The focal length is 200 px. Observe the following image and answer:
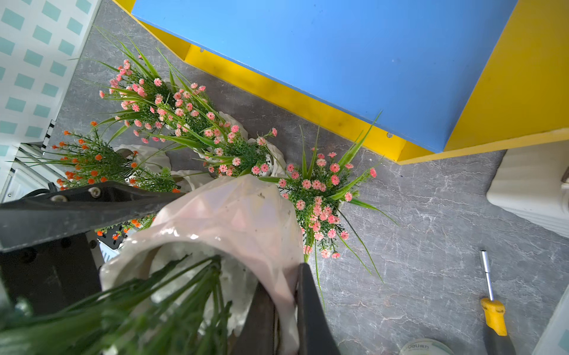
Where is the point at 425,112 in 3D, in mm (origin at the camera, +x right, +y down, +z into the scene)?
(173, -66, 237)

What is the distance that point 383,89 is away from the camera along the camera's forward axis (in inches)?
9.72

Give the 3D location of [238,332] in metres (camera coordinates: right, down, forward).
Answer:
(-0.017, 0.063, 0.083)

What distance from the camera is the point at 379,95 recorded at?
9.75 inches

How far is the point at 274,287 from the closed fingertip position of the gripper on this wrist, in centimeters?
2.9

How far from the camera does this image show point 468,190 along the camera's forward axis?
0.349m

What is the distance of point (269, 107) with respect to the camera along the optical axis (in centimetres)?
42.0

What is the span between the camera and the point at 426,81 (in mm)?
238

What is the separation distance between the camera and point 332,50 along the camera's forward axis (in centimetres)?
26.1

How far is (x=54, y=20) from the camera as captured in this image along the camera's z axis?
0.507 m

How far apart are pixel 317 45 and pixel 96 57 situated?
1.926 feet

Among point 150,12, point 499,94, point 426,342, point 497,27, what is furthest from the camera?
point 426,342

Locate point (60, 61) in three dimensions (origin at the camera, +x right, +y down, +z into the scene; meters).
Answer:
(-0.603, -0.284, 0.546)

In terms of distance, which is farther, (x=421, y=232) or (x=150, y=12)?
(x=421, y=232)

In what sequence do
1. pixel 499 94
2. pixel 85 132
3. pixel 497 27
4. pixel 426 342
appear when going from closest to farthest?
pixel 499 94
pixel 497 27
pixel 426 342
pixel 85 132

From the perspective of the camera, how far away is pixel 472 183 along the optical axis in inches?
13.71

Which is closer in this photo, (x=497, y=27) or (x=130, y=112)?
(x=497, y=27)

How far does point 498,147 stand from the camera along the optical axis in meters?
0.166

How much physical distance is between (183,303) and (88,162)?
370 millimetres

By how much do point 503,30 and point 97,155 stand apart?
55.2cm

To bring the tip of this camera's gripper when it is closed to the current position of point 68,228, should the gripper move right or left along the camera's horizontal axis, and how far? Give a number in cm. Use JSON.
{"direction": "left", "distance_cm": 12.2}

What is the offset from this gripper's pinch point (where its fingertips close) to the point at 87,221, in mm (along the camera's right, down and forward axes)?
(-116, -23, 25)

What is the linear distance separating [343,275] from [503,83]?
1.110ft

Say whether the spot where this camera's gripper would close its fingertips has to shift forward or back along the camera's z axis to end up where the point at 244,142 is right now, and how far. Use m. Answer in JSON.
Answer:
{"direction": "forward", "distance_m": 0.167}

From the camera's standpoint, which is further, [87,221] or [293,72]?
[293,72]

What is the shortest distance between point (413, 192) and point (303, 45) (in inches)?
11.97

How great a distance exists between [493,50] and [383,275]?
342 millimetres
